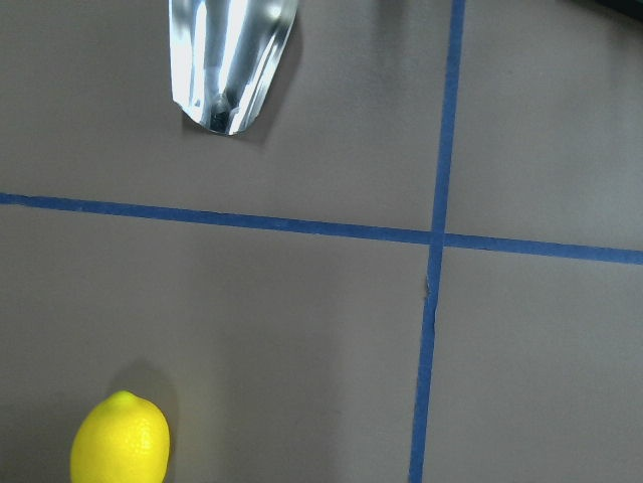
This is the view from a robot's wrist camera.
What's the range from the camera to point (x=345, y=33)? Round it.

Roughly 36 cm.

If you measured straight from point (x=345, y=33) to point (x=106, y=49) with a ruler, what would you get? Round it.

Roughly 20 cm.

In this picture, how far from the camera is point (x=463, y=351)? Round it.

Estimated at 35 cm.

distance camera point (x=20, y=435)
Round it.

Point (x=20, y=435) sits about 38 cm away.

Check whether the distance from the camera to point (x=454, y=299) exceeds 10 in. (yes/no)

yes

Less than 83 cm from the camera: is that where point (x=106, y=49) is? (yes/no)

yes

